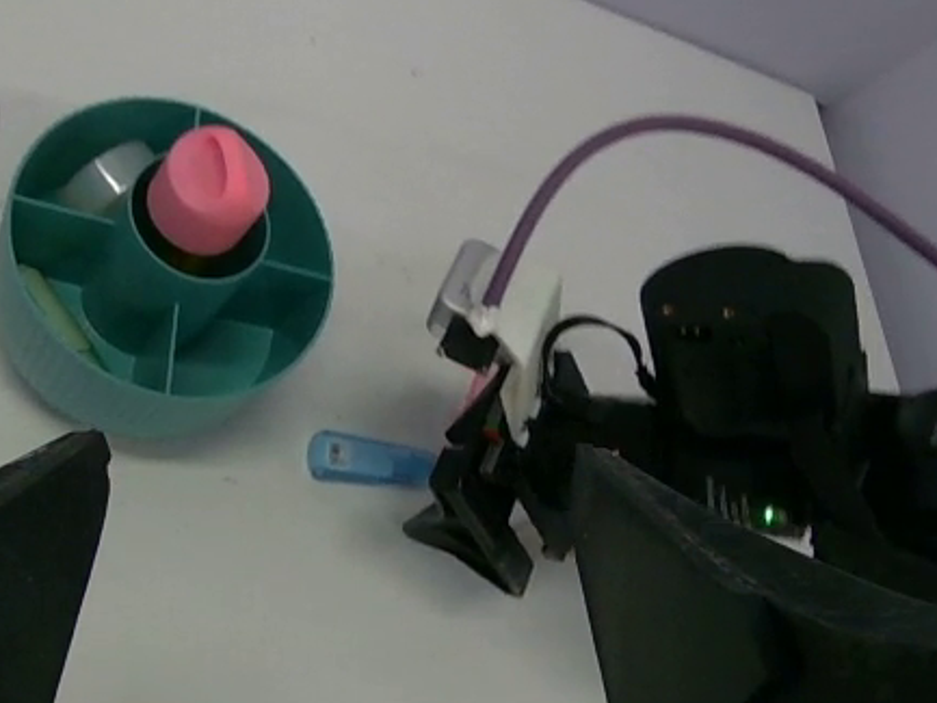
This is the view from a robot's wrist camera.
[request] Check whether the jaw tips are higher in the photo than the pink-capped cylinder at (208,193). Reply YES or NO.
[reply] NO
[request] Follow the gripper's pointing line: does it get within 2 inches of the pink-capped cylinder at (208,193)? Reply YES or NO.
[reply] NO
